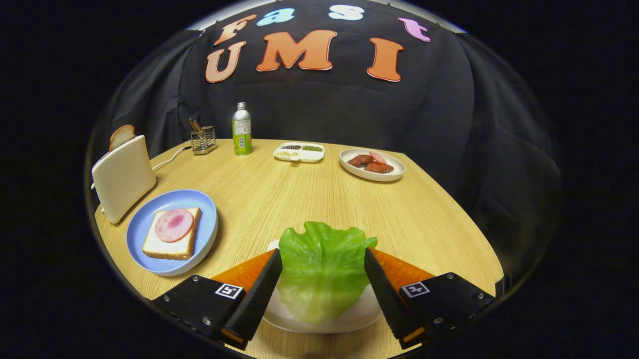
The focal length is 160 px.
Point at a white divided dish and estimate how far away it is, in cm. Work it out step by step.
Location: (299, 151)
Edge pixels: (274, 151), (324, 153)
Apparent span = √((324 - 274)² + (153 - 151)²) = 50 px
Actual span ≈ 17.0 cm
Distance = focal length × actual span / apparent span = 160 × 17.0 / 50 = 54.4 cm
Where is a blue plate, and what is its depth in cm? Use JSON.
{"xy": [199, 199], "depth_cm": 23.0}
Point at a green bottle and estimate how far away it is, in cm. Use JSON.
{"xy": [242, 130], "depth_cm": 44.9}
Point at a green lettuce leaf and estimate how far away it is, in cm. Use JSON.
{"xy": [322, 271], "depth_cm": 13.9}
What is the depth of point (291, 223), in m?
0.25
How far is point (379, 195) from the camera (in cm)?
34.1
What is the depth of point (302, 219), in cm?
26.4
